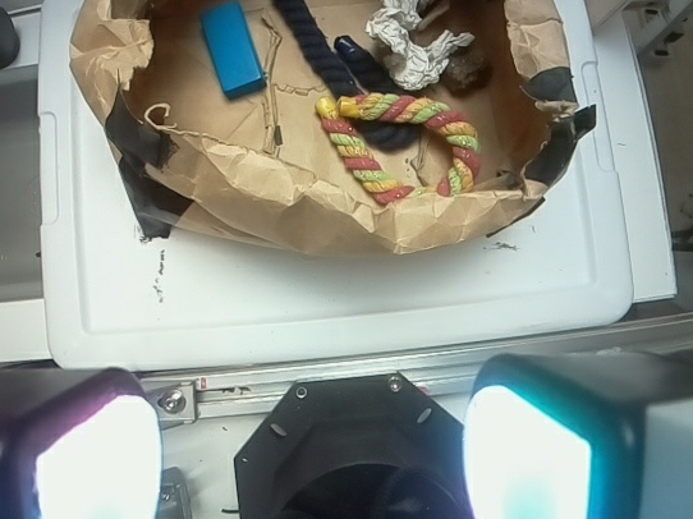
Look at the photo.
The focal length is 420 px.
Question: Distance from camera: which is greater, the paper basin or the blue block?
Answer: blue block

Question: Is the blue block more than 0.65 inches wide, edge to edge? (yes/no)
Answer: yes

